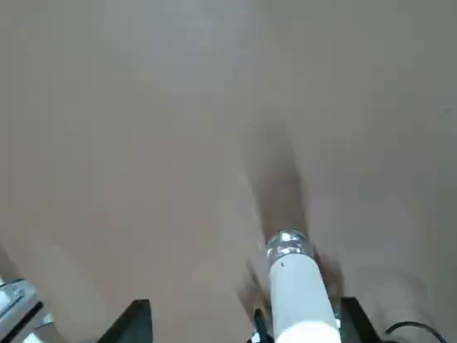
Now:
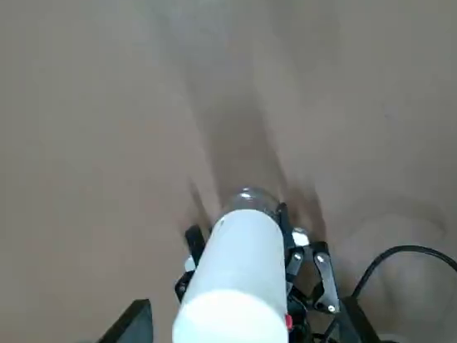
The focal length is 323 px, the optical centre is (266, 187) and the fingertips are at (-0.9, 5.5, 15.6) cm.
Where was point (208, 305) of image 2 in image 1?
[292, 336]
